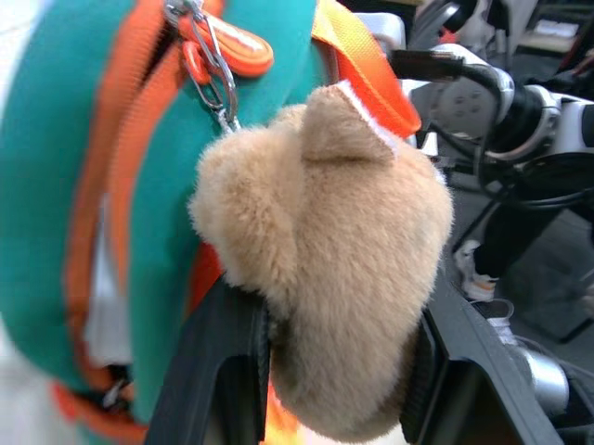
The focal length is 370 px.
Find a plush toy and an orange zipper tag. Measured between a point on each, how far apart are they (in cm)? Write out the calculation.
Plush toy: at (322, 213), depth ≈ 6.7 cm
Orange zipper tag: at (248, 55), depth ≈ 9.4 cm
Difference across the image ≈ 4.5 cm
Depth difference = 9.4 - 6.7 = 2.7 cm
Distance = √(difference across the image² + depth difference²) = √(4.5² + 2.7²) = 5.2 cm
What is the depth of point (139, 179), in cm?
8.8
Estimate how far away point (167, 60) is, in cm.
8.9
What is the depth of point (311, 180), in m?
0.069
